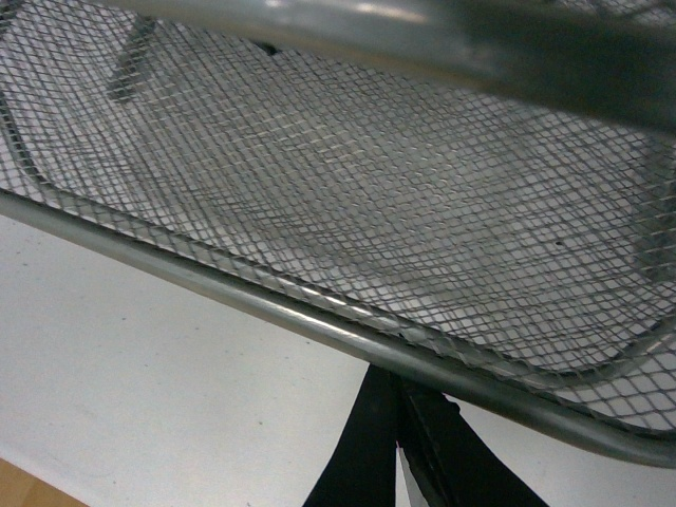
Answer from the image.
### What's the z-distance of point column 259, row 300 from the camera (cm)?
I'd say 8.7 cm.

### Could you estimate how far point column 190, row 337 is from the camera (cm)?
Around 18.5 cm.

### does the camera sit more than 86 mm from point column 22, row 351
Yes.

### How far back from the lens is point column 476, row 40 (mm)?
The camera is 71 mm from point column 476, row 40.

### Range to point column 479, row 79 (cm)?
I'd say 7.5 cm.

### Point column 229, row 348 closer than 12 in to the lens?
Yes.

